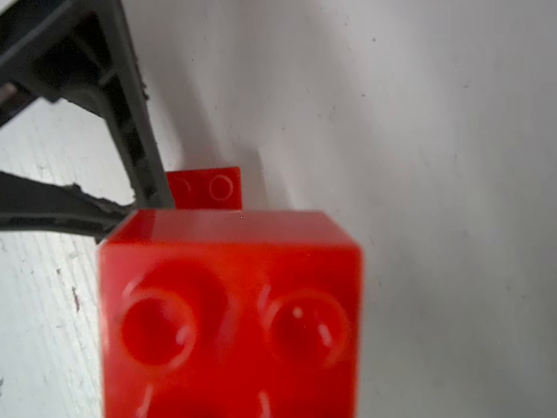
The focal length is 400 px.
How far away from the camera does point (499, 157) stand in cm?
18.3

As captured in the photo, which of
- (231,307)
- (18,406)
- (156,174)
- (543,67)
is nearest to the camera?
(231,307)

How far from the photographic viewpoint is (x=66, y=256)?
165 mm

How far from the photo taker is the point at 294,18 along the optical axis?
173 millimetres

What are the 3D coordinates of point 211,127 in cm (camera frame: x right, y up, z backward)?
(-2.9, 3.3, -16.9)

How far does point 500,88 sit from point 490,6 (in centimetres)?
3.3

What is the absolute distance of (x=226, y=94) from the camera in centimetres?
17.0

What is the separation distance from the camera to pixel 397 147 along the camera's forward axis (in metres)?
0.178

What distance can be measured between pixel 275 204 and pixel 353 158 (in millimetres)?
37

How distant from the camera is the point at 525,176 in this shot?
184 millimetres

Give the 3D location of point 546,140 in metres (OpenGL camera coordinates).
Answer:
(0.109, 0.027, -0.185)

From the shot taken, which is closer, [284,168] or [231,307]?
[231,307]

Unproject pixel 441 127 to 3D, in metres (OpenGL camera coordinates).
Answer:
(0.067, 0.032, -0.180)

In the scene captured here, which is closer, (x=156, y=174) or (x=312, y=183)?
(x=156, y=174)

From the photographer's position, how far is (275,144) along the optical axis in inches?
6.78

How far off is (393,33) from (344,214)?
2.97 inches

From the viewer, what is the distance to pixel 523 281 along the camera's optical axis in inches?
7.22

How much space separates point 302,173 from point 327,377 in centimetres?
11.7

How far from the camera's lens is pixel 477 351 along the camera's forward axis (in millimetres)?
181

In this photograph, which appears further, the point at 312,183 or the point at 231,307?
the point at 312,183

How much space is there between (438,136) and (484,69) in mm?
33

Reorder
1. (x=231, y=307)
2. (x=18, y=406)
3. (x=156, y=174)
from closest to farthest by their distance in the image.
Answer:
(x=231, y=307)
(x=156, y=174)
(x=18, y=406)

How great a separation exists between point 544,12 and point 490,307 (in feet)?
0.388
